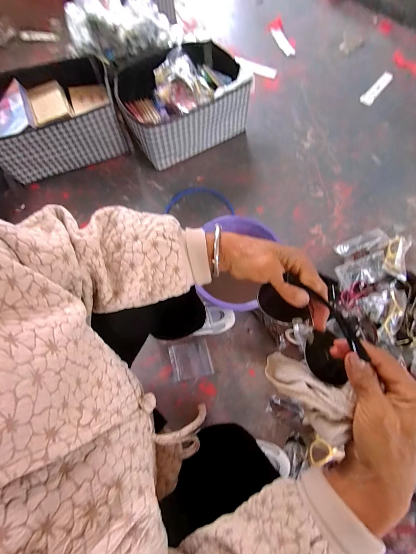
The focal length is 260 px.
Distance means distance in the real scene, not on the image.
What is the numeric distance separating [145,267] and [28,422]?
7.03 inches

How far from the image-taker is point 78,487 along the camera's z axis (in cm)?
14.6

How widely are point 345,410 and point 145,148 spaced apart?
3.321 ft

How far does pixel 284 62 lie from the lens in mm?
1452

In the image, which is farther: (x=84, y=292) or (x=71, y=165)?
(x=71, y=165)

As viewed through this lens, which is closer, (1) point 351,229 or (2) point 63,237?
(2) point 63,237

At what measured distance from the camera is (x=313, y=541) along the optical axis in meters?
0.181

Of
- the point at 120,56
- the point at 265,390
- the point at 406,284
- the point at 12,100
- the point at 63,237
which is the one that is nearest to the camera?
the point at 63,237

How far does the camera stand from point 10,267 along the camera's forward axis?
0.188 m

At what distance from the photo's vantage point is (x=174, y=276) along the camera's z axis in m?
0.294

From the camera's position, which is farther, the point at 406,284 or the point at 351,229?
the point at 351,229

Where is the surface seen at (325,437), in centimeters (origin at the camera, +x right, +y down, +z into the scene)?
(10.4, 14.3, 21.6)

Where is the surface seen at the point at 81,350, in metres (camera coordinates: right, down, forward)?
(-0.104, 0.061, 0.210)

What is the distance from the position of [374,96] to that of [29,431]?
172.2 cm

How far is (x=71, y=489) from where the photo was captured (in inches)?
5.63

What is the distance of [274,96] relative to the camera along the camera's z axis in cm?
122.7

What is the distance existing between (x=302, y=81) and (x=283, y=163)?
1.661ft

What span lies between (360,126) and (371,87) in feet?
0.954

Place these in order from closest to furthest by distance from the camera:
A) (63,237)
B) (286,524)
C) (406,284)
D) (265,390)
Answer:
(286,524) → (63,237) → (265,390) → (406,284)

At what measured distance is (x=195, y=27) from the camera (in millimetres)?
1493

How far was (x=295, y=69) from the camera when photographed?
133.4 centimetres

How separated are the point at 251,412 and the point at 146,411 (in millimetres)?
520

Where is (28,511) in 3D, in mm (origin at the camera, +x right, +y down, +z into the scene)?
(-87, 115, 119)
